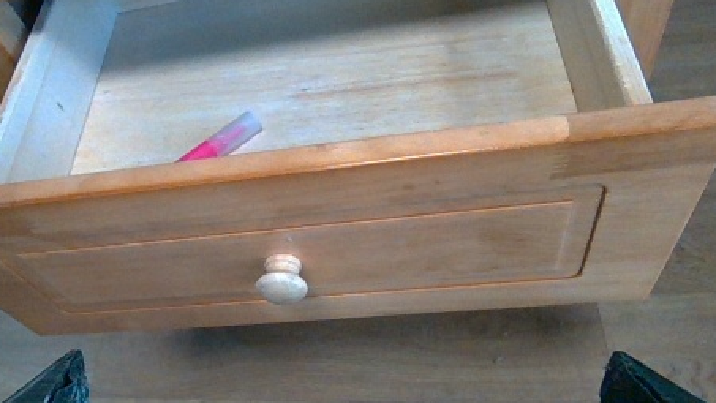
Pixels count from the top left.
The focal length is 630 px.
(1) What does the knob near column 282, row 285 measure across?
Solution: 2.0 centimeters
